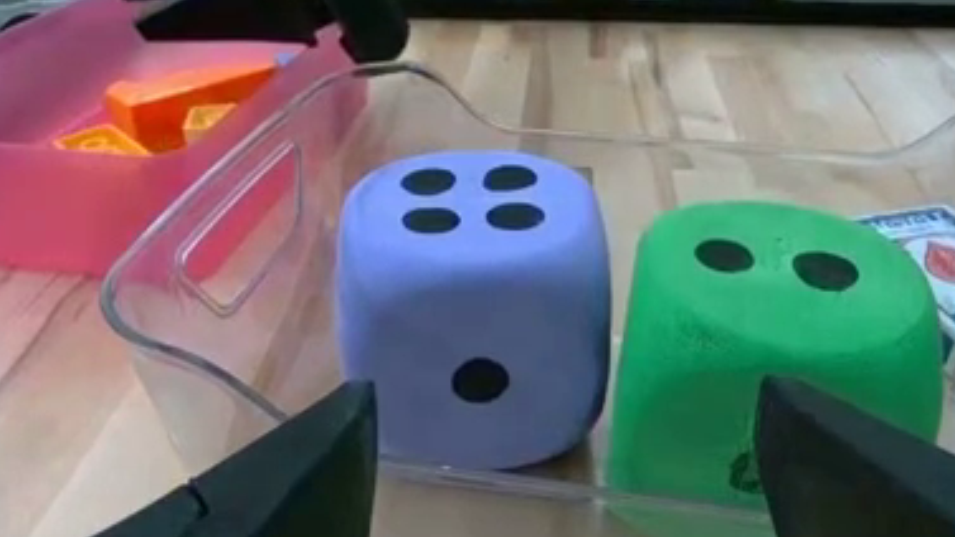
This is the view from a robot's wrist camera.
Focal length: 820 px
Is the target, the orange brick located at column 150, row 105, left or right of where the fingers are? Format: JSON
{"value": "left"}
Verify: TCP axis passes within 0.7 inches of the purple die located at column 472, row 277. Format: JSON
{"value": false}
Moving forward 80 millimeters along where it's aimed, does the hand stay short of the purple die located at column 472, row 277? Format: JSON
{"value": true}
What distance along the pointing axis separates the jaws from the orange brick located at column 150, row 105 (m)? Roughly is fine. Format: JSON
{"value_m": 0.37}
